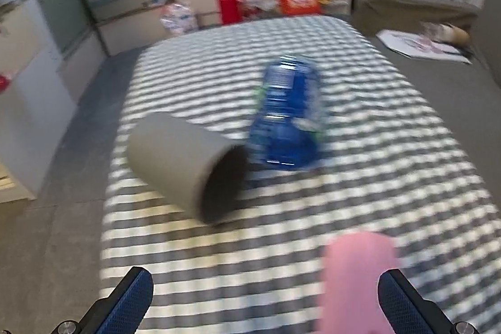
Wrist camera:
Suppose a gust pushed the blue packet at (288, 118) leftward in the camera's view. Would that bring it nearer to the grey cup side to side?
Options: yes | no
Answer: yes
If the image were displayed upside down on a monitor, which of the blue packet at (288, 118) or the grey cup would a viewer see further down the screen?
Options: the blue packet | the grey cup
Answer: the blue packet
